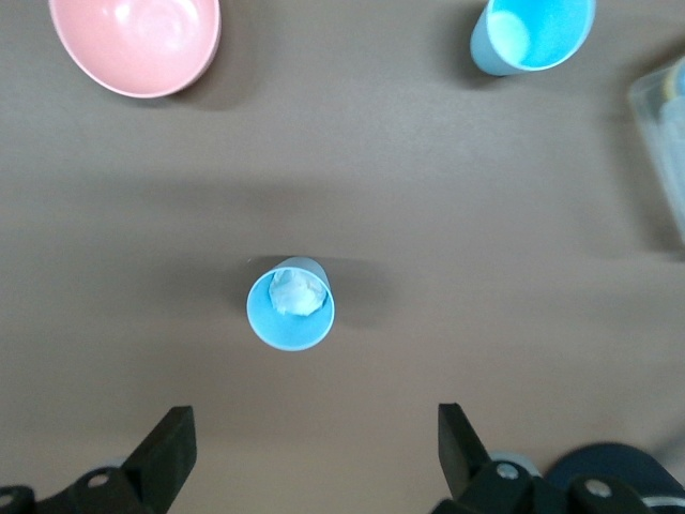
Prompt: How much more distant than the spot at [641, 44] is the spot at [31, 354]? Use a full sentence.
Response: Subtracting the depth of the spot at [641, 44] from that of the spot at [31, 354] gives 88 millimetres.

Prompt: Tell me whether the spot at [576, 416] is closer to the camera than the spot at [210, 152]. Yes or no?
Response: No

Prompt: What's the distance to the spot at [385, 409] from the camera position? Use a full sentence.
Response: The camera's distance to the spot at [385, 409] comes out to 474 millimetres.

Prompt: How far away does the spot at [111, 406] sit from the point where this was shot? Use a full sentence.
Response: Along the camera's viewing axis, the spot at [111, 406] is 477 millimetres out.

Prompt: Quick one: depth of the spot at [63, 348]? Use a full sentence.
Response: The spot at [63, 348] sits 458 millimetres from the camera.

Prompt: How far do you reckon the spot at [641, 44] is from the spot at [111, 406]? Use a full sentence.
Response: Measured in 3D, the distance from the spot at [641, 44] to the spot at [111, 406] is 661 millimetres.

